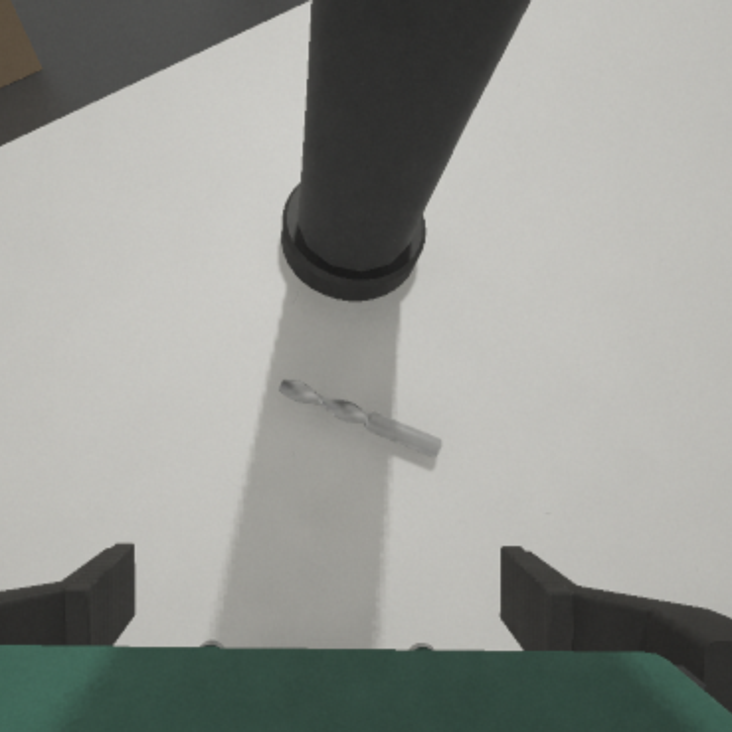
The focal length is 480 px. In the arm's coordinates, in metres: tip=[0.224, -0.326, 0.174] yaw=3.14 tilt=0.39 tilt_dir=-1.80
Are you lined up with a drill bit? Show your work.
Drill bit: pixel (368, 420)
Spot straight below the gripper: (294, 567)
Error right in the image ≈ 0.040 m
Error up in the image ≈ 0.075 m
Image right, in the arm's axes = (cos(yaw), sin(yaw)) = (cos(3.14), sin(3.14)) = (-1.000, 0.002)
Image up, in the arm's axes = (-sin(yaw), cos(yaw)) = (-0.002, -1.000)
Move = error right × image right + error up × image up = 0.040 × (-1.000, 0.002) + 0.075 × (-0.002, -1.000) = (-0.040, -0.075) m
Target = tip + move = (0.224, -0.326) + (-0.040, -0.075) = (0.184, -0.401) m
Distance to move = √((-0.040)² + (-0.075)²) = 0.085 m
Lined up (within 0.02 m)? 0.085 ≥ 0.02, so no
